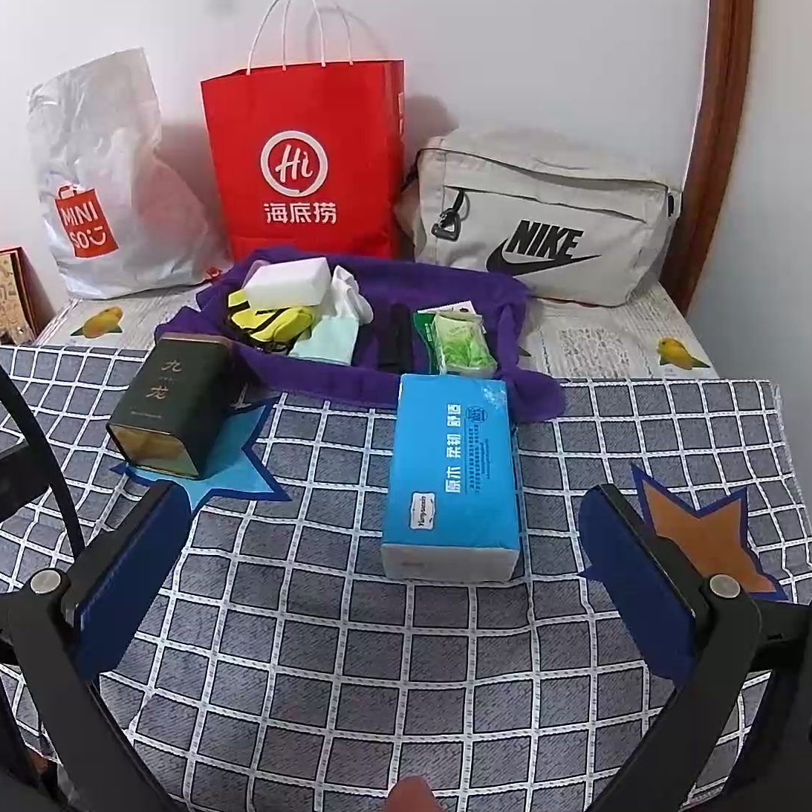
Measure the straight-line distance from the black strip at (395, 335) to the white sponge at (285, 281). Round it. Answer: about 13 cm
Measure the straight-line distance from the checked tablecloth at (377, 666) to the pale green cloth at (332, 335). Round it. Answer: about 32 cm
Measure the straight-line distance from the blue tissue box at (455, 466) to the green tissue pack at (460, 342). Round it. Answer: about 16 cm
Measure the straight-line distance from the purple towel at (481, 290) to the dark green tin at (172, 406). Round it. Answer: about 37 cm
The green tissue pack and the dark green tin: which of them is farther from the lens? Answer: the green tissue pack
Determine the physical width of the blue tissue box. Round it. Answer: about 9 cm
